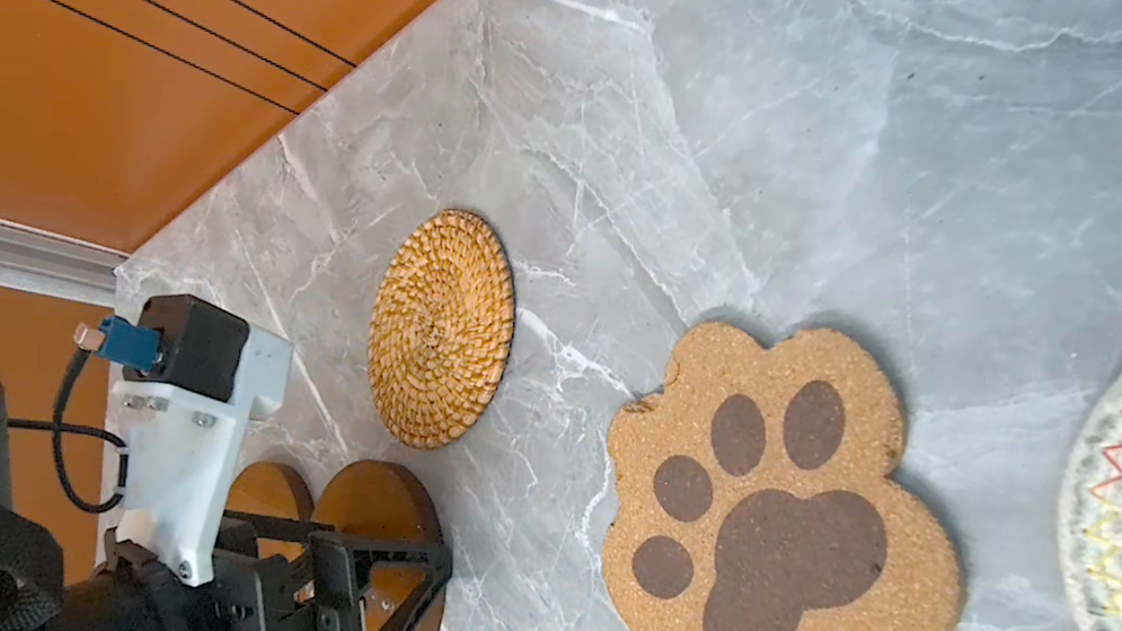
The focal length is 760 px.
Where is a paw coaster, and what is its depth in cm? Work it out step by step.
Position in the image: (779, 563)
Opposite edges: (628, 624), (903, 423)
Apparent span = √((903 − 628)² + (624 − 423)²) = 341 px
Actual span ≈ 11.2 cm
Depth = focal length × actual span / apparent span = 760 × 11.2 / 341 = 25.0 cm
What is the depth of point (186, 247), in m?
0.594
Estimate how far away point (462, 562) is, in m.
0.338
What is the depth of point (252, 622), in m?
0.258
